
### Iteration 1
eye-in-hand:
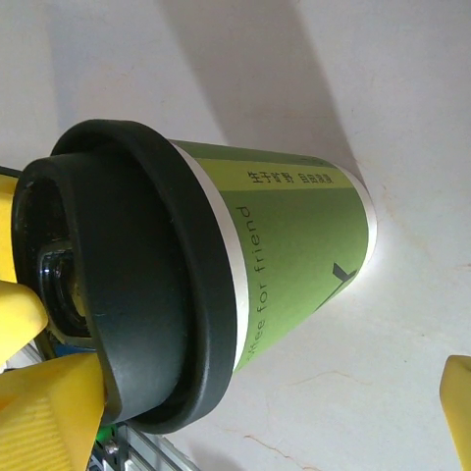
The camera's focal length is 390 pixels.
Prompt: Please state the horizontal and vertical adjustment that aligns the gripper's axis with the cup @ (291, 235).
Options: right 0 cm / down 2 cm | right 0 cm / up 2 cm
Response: right 0 cm / up 2 cm

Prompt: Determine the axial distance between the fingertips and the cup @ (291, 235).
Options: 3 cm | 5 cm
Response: 3 cm


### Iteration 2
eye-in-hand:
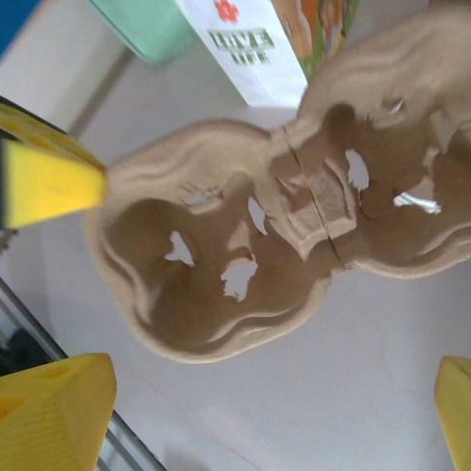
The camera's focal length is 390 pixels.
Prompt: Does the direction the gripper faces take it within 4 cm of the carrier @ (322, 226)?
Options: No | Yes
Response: Yes


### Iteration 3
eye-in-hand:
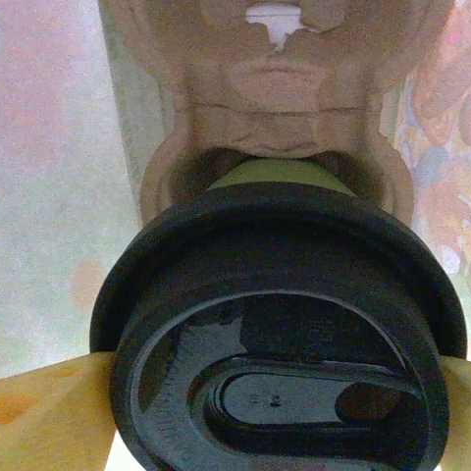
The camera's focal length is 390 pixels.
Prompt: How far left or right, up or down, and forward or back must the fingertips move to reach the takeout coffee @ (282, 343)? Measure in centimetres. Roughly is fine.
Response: Right 0 cm / up 2 cm / back 1 cm.

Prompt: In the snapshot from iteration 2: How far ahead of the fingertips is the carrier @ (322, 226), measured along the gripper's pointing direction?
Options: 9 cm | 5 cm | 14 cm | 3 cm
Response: 9 cm

